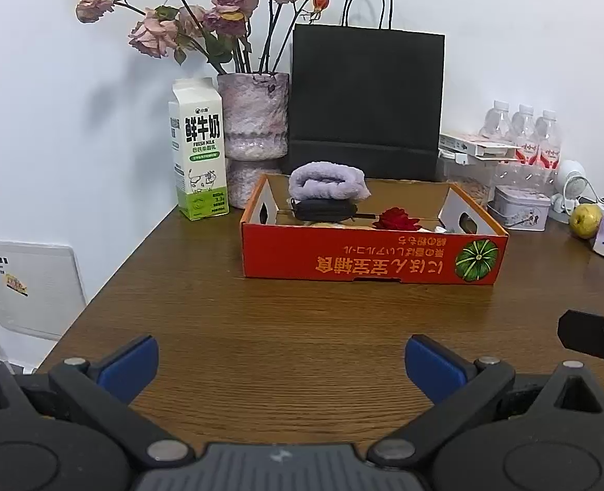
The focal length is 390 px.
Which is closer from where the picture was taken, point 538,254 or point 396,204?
point 538,254

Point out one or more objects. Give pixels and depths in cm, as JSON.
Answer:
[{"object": "black pouch", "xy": [323, 209], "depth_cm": 45.6}]

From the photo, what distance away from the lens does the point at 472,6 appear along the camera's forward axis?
0.60 metres

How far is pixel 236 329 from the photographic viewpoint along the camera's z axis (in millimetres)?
371

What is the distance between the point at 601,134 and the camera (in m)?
0.67

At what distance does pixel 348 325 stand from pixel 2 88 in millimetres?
956

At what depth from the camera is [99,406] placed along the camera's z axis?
0.07 meters

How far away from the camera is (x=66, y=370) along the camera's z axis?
8.2 centimetres

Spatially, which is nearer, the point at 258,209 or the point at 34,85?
the point at 258,209

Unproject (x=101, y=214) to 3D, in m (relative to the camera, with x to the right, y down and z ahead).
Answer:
(-0.464, -0.071, 0.815)

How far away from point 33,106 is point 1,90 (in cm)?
12.6

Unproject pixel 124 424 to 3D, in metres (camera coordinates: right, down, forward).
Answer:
(-0.034, 0.035, 0.064)

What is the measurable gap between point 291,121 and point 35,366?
118.0 cm

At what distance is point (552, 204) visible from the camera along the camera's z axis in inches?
28.38

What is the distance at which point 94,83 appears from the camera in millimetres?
688

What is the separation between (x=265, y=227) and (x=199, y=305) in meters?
0.11

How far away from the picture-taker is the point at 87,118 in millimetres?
722

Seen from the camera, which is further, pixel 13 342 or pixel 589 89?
pixel 13 342
